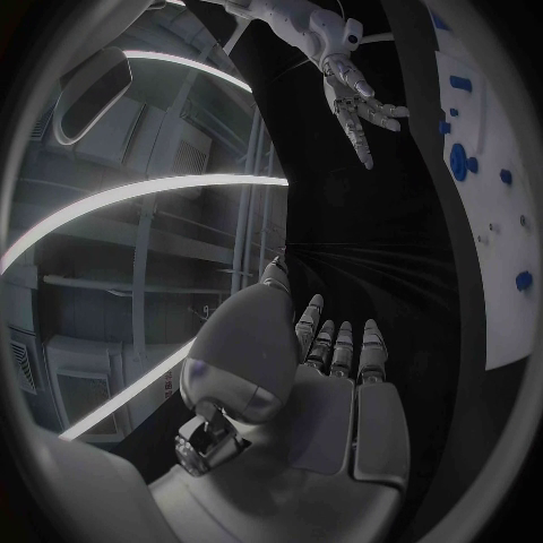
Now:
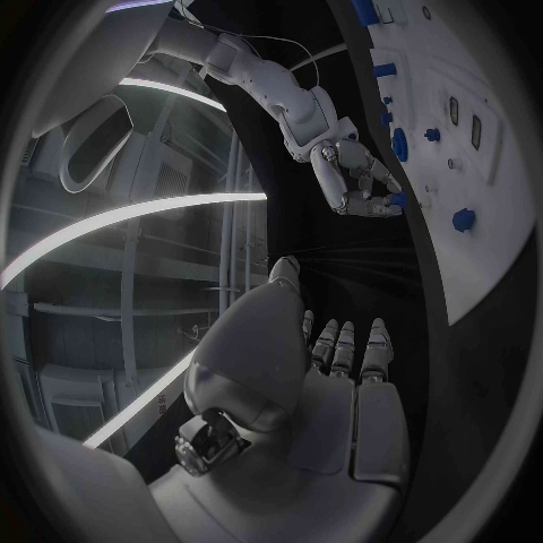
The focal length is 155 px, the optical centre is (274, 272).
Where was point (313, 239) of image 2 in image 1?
[335, 233]
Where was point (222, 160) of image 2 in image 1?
[242, 140]
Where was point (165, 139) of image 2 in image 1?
[185, 115]
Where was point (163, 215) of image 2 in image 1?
[179, 192]
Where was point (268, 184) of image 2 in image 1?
[291, 171]
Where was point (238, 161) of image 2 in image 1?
[258, 142]
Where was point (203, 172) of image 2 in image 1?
[222, 151]
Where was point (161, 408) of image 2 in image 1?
[166, 389]
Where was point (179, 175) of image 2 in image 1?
[197, 153]
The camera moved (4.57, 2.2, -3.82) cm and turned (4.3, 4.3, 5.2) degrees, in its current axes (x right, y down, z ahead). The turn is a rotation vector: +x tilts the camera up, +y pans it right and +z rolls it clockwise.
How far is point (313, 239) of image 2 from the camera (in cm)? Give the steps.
Same point in image 1: (335, 233)
Lens distortion: too large to triangulate
Estimated depth ≈ 114.6 cm
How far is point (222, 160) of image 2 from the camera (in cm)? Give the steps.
Same point in image 1: (242, 140)
Lens distortion: too large to triangulate
Estimated depth ≈ 256.3 cm
